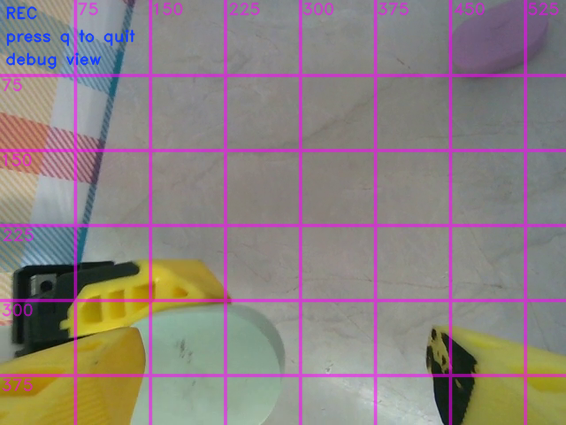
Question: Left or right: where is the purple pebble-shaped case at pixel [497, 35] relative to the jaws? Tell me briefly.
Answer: From what I can see, right.

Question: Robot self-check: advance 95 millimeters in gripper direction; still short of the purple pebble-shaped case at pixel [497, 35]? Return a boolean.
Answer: true

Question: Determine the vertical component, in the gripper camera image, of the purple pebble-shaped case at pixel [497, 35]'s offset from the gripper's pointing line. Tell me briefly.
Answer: 78 millimeters up in the tool frame.

